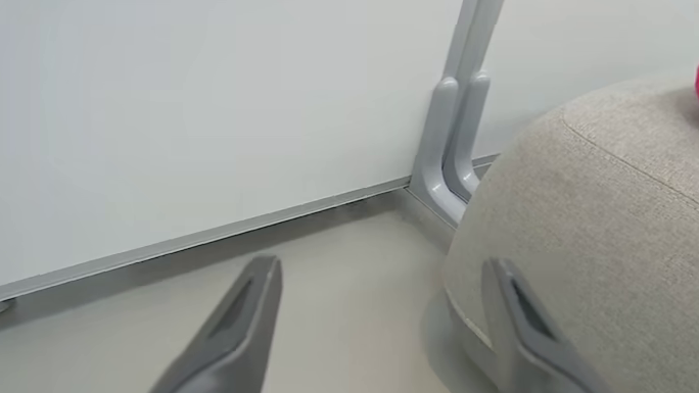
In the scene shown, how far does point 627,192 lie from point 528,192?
77 mm

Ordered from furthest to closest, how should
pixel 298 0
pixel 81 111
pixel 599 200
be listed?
pixel 298 0 → pixel 81 111 → pixel 599 200

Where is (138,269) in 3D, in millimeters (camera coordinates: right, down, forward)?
(-257, 90, 614)

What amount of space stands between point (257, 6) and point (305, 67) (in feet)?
0.28

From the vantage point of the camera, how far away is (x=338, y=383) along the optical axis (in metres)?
0.53

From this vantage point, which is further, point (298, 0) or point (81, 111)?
point (298, 0)

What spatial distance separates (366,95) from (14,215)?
383 millimetres

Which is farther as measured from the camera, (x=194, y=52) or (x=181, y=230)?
(x=181, y=230)

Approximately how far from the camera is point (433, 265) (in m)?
0.71

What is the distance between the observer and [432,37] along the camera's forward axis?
24.60 inches

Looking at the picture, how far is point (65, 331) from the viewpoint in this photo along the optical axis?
525 mm

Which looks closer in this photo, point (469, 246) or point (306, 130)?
point (469, 246)

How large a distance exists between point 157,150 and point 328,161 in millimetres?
215

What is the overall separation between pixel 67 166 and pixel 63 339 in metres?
0.20

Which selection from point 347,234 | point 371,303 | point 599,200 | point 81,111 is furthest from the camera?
point 347,234

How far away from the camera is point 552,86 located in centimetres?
85.4

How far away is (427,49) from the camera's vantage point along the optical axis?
63.0cm

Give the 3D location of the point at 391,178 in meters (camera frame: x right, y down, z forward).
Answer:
(0.064, -0.027, 0.733)

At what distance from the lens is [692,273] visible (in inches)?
12.65

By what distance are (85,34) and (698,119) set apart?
48.4 cm

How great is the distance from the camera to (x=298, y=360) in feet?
1.78

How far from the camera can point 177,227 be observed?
21.80 inches

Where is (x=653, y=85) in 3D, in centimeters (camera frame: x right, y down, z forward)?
(28.1, -10.3, 45.8)
